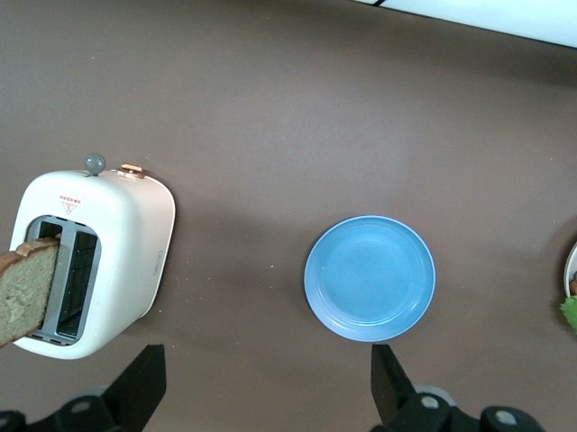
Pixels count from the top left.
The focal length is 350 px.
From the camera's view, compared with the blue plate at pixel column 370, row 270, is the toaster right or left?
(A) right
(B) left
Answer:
B
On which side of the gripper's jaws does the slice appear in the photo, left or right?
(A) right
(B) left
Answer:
B
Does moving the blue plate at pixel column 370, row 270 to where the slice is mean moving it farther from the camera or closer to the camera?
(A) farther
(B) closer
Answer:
B
